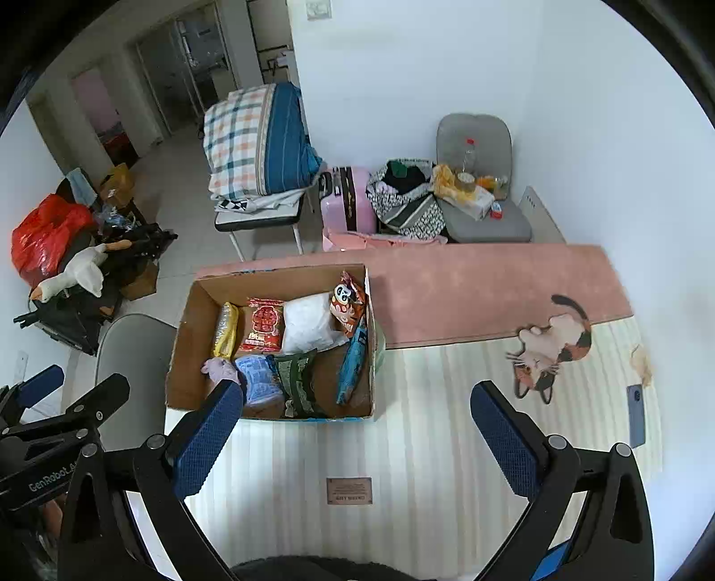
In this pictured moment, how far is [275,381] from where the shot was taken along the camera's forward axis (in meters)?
0.461

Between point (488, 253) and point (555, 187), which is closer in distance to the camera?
point (488, 253)

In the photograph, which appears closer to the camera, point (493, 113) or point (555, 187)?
point (555, 187)

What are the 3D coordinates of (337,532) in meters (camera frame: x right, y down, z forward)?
(-0.029, 0.386, 0.342)

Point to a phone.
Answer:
(635, 416)

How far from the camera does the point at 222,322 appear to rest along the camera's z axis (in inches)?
19.42

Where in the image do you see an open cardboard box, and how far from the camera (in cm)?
(178, 357), 41.0 cm

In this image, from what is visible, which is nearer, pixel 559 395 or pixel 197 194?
pixel 559 395

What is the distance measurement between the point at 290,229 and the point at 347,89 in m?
0.992

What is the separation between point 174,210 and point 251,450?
7.816 feet

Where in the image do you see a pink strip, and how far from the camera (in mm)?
(469, 286), 561 mm

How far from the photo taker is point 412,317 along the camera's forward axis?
0.535 metres

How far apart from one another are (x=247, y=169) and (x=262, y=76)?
9.849 ft

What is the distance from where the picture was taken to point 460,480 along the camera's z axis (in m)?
0.374

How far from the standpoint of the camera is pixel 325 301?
19.44 inches

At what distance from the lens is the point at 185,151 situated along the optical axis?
2.651 m

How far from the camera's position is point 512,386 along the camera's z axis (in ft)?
1.471

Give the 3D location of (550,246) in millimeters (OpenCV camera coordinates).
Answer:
(542, -156, 611)

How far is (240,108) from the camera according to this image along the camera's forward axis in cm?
96.6

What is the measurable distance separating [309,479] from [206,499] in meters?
0.219
